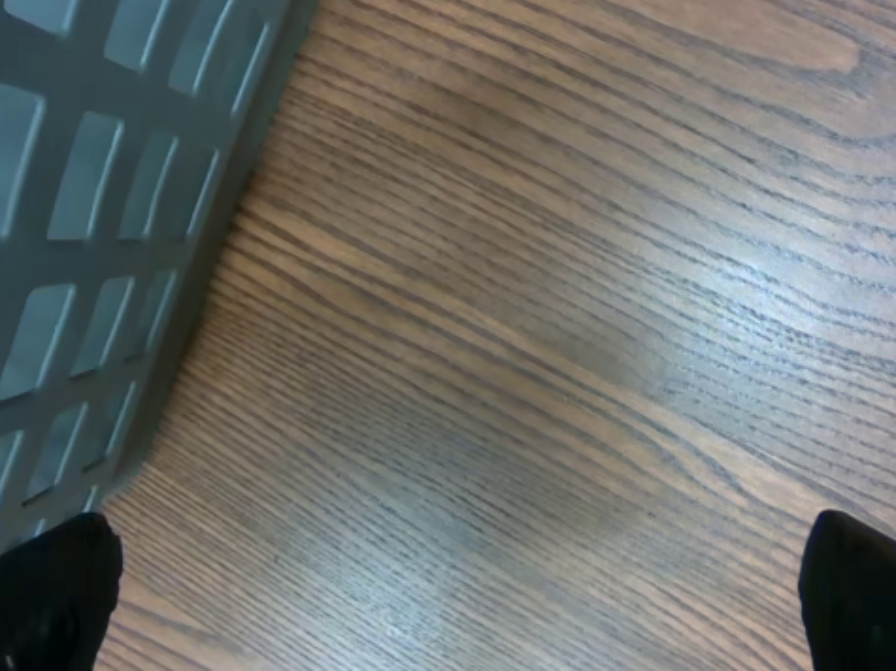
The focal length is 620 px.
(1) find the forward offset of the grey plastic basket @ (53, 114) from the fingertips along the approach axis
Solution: 1.7 in
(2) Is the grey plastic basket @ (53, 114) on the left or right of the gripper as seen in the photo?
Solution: Left
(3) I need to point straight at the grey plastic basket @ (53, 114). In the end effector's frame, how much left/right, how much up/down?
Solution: Left 2.7 in, up 2.4 in
